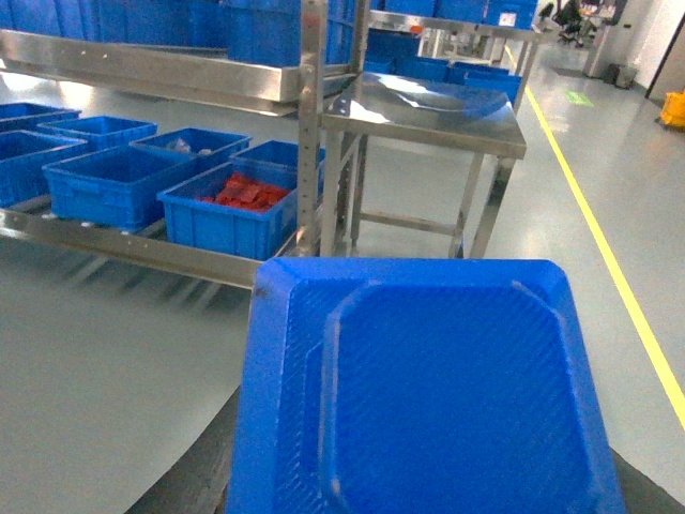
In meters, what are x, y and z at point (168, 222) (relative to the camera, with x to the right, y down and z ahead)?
(-0.552, -0.136, 1.302)

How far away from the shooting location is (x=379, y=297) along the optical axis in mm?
70

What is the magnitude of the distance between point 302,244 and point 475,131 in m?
0.609

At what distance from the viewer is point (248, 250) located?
1.291 meters

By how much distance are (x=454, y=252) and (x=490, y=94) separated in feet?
2.116

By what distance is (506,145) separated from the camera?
110.3 centimetres

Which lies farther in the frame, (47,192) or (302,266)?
(47,192)

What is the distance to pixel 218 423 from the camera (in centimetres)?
7.9

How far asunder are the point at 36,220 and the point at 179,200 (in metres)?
0.522

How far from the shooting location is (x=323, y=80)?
112.8cm

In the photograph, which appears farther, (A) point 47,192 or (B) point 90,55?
(A) point 47,192

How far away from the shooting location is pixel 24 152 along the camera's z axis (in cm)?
174.9

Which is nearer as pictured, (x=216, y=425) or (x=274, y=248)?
(x=216, y=425)

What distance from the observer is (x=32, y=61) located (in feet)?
3.458

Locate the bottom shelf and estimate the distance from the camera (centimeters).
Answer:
(130, 250), 135.6 centimeters

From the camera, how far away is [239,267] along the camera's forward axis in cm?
130.7

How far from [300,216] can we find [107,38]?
67.5cm

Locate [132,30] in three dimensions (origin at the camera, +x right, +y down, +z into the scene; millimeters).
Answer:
(-606, -656, 1187)
